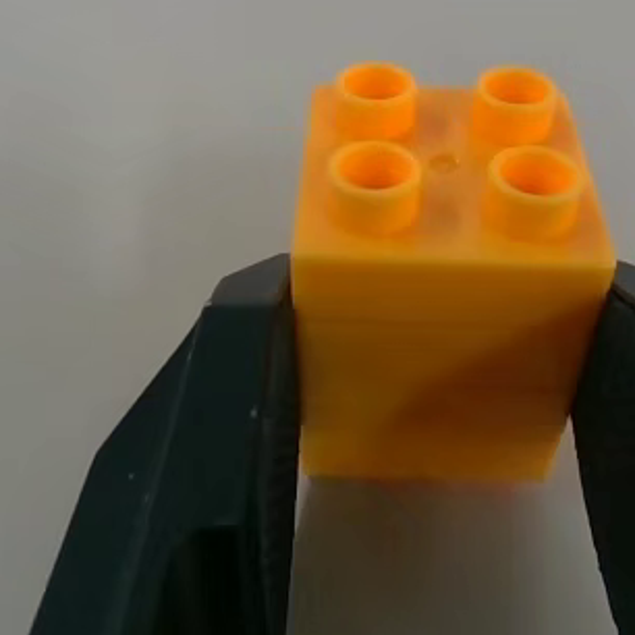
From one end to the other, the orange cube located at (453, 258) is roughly 47 millimetres.
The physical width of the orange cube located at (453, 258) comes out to 31 millimetres.
